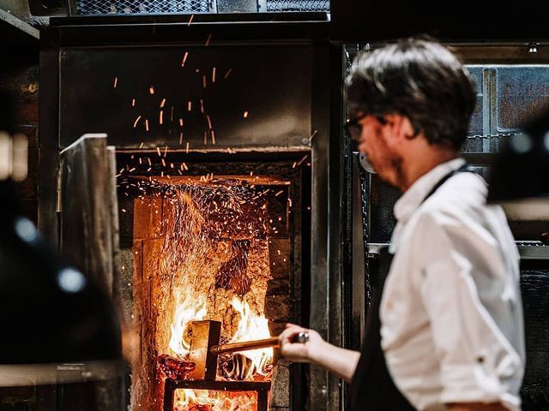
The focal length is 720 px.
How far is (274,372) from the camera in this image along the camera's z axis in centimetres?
483

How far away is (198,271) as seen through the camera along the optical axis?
228 inches

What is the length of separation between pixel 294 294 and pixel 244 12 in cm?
173

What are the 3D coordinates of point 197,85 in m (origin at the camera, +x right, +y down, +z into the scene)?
(-0.42, -0.67, 3.97)

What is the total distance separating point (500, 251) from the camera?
183 cm

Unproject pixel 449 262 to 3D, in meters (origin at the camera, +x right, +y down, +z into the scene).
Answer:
(0.42, 0.14, 1.74)

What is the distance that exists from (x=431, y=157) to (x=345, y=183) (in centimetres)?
195

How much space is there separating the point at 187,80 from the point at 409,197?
2.19 m

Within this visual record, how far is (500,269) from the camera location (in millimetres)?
1769

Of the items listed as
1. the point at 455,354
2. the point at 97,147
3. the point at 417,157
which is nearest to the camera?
the point at 455,354

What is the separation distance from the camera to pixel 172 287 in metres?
5.57

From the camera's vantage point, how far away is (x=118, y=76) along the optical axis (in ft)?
13.1

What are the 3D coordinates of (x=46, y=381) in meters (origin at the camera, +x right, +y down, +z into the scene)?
(-1.25, 0.97, 3.95)

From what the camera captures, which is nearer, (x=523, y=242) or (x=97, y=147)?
(x=97, y=147)

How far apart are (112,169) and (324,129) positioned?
1388 mm

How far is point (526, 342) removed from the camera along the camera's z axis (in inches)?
183

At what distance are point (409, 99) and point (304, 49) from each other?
1.98 metres

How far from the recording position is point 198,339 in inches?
212

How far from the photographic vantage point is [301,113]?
3.91 meters

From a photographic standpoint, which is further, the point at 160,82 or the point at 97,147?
the point at 160,82

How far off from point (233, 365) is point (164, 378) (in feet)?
1.83

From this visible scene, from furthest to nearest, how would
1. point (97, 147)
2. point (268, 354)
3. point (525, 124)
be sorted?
1. point (268, 354)
2. point (97, 147)
3. point (525, 124)

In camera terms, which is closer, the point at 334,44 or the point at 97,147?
the point at 97,147
